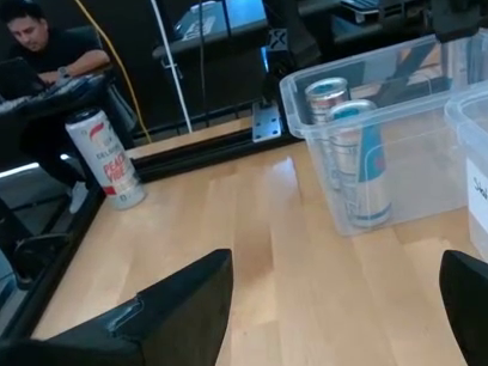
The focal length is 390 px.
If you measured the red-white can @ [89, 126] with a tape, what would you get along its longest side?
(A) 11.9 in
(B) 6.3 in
B
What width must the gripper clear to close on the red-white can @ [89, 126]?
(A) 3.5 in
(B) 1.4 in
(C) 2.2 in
C
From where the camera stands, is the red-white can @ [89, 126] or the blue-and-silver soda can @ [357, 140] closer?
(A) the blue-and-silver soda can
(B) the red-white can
A
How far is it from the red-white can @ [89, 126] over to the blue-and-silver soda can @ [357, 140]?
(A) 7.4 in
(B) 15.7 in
B
